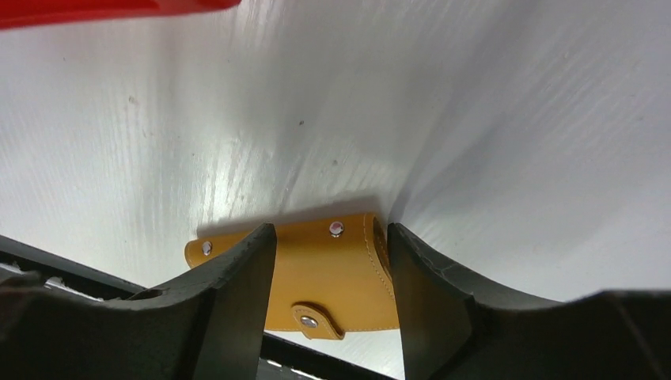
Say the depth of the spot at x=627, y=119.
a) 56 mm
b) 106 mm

b

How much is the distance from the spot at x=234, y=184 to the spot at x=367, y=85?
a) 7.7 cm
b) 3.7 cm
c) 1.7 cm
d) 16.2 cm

a

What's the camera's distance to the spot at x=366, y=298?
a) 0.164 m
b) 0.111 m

a

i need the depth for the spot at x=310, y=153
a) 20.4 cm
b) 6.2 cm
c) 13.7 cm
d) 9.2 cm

c

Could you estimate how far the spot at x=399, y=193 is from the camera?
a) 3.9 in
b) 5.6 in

b

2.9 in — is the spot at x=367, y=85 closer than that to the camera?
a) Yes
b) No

b

